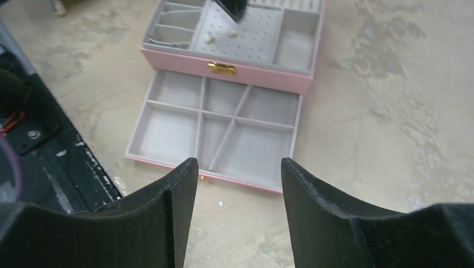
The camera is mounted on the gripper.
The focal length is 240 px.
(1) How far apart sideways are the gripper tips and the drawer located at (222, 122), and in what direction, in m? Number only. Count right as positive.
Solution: -0.025
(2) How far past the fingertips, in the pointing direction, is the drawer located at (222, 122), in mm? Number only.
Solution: 155
